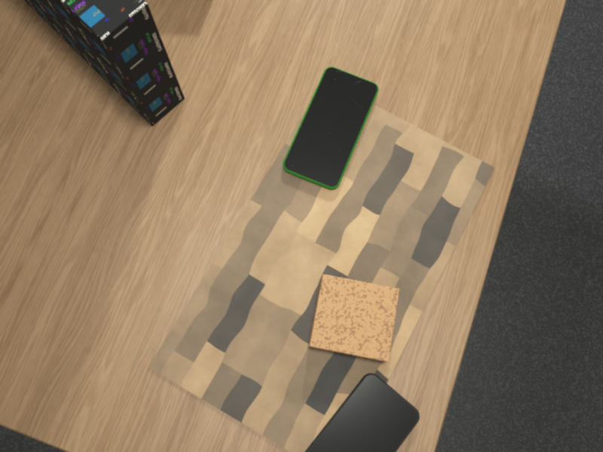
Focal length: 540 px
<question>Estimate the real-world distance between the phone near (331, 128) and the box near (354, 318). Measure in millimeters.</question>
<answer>240</answer>
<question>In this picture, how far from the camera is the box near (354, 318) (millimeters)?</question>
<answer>614</answer>
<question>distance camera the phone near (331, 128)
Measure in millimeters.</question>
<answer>687</answer>
